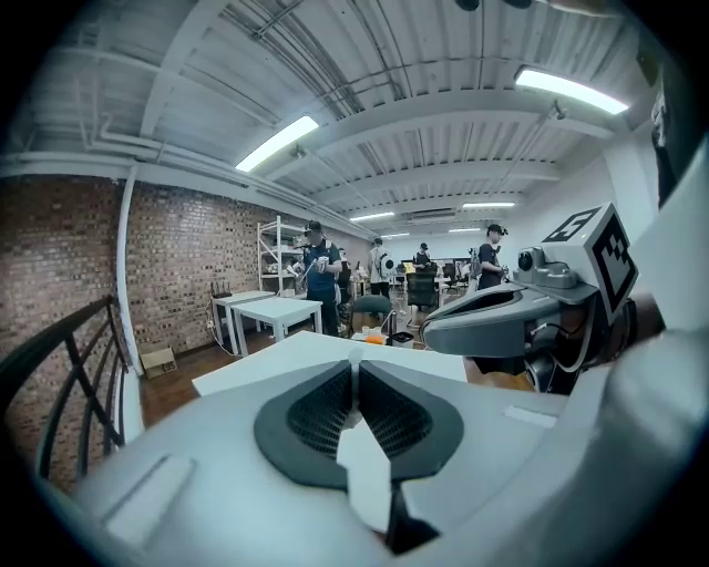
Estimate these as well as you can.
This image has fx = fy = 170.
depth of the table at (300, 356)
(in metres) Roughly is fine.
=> 0.6
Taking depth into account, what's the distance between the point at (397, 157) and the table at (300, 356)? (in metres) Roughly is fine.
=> 3.4
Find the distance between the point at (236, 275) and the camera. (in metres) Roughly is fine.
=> 2.5
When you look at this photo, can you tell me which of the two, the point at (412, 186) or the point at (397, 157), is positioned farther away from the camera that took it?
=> point at (412, 186)
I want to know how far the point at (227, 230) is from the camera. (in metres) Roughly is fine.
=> 2.3
